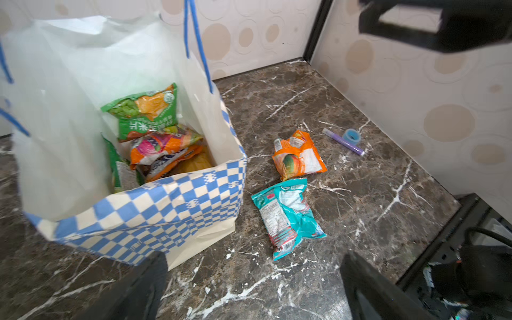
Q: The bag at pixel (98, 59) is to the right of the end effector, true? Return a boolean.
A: false
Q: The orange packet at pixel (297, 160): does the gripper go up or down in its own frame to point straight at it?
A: It's down.
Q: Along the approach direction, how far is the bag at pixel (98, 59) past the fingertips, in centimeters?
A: I'd say 25.3 cm.
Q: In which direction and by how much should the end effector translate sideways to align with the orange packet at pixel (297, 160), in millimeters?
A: Probably 106 mm right.
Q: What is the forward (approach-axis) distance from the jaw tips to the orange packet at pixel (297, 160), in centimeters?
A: 32.1 cm or so.
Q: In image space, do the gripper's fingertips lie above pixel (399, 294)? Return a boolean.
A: True.
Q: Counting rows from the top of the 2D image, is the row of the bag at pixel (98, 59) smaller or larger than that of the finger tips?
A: The row number is smaller for the bag at pixel (98, 59).
